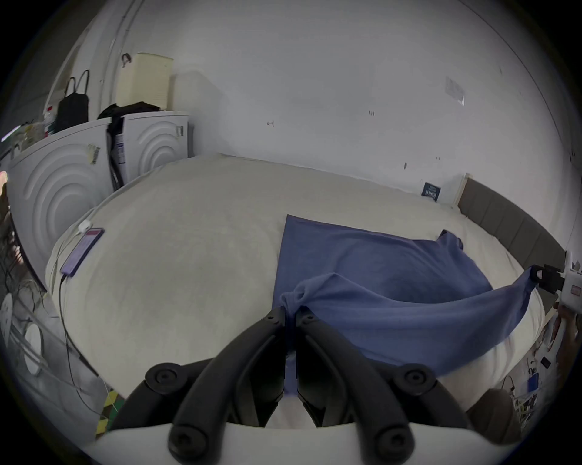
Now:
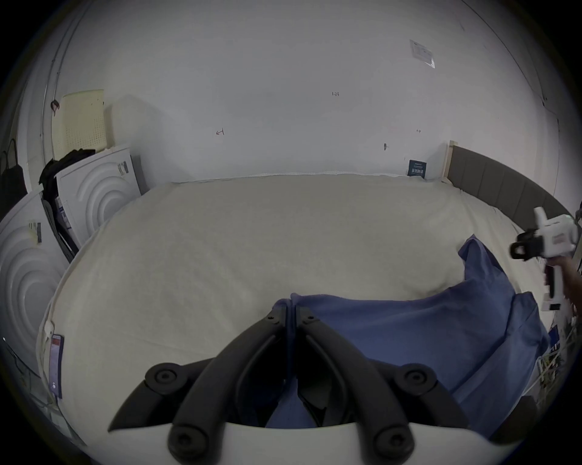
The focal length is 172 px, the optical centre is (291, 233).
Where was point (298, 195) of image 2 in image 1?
[325, 183]
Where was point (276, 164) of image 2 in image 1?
[311, 160]
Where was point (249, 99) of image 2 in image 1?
[300, 102]
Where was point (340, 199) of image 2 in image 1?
[356, 192]
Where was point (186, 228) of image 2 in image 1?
[238, 182]
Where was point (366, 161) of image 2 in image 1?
[386, 175]
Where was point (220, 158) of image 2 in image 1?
[265, 144]
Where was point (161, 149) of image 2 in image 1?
[215, 124]
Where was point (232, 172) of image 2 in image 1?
[272, 158]
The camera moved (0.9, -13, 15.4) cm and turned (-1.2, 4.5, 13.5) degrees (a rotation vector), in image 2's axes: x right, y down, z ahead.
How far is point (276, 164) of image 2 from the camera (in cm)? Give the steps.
Same point in image 1: (311, 160)
Lens distortion: small
Without the rotation = (311, 160) rotated by (1.2, -4.5, -13.5) degrees = (280, 155)
Parallax in y = 155 - 164 = -9 px, too small to triangulate
Depth ≈ 93.4 cm
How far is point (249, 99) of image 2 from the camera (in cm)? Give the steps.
Same point in image 1: (300, 102)
Lens distortion: too large to triangulate
Depth ≈ 72.1 cm
